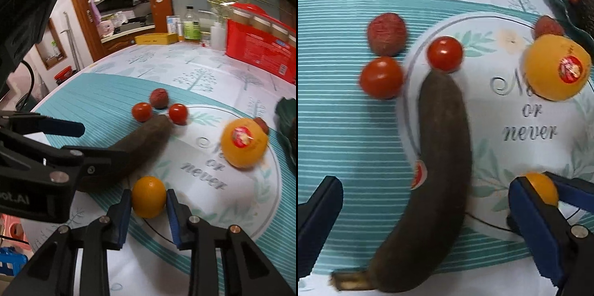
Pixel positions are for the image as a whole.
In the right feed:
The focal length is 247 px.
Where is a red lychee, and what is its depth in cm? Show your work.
Pixel: (385, 33)
Edges: (367, 38), (407, 31)
Span in pixels = √((407 - 367)² + (38 - 31)²) = 41 px
Real span ≈ 2.9 cm
Distance = focal length · real span / span in pixels = 247 · 2.9 / 41 = 17.5 cm
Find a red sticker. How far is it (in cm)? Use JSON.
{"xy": [572, 69], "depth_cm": 14.8}
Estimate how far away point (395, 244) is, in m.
0.111
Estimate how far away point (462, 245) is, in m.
0.137
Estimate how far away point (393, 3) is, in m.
0.206
